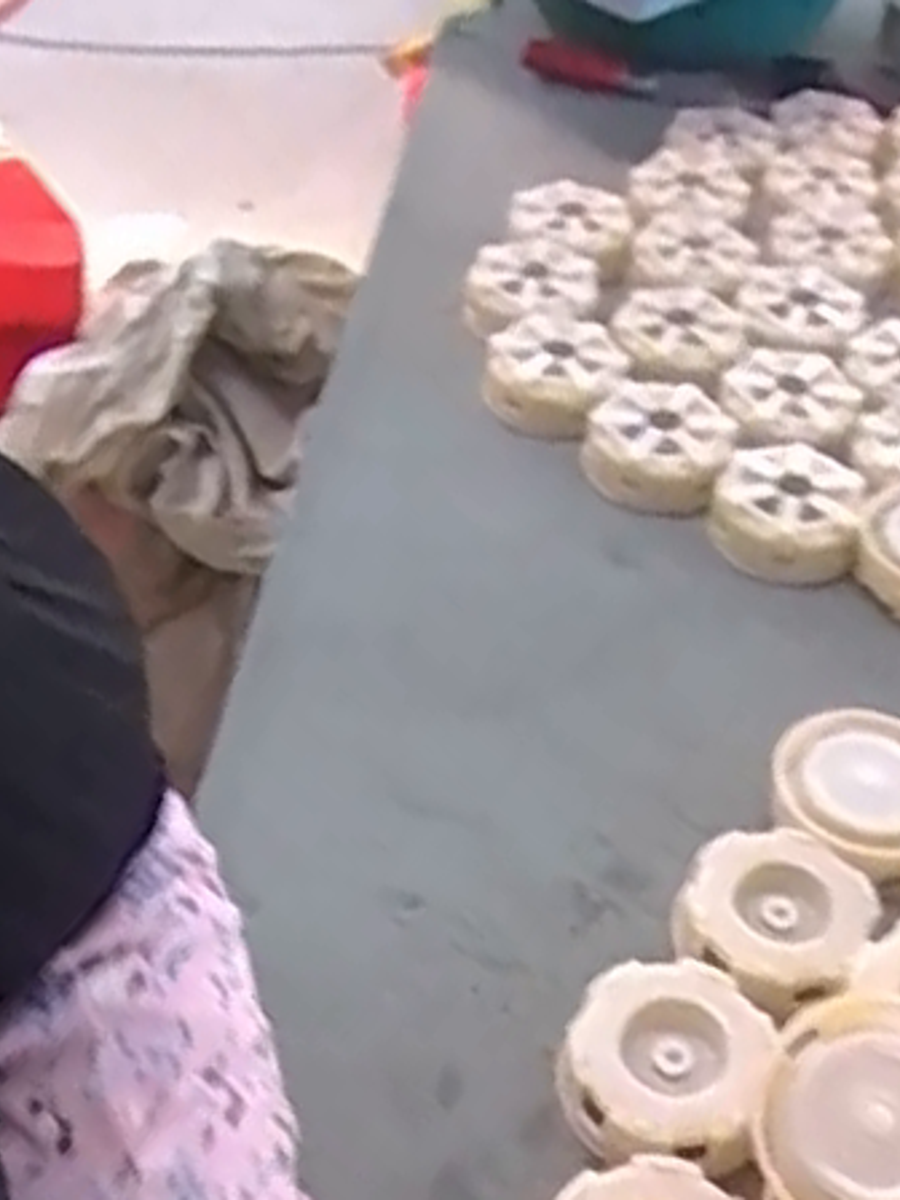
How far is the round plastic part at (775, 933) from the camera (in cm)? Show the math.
Edges: (692, 860), (851, 961)
Physical size ≈ 5.9 cm
Size in pixels = √((851 − 692)² + (961 − 860)²) = 188 px
Focal length ≈ 1610 px
Depth = focal length × physical size ÷ size in pixels = 1610 × 5.9 ÷ 188 = 50.5 cm
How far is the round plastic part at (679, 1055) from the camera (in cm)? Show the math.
Edges: (555, 1058), (770, 1058)
Physical size ≈ 6.2 cm
Size in pixels = 770 − 555 = 215 px
Depth = focal length × physical size ÷ size in pixels = 1610 × 6.2 ÷ 215 = 46.4 cm
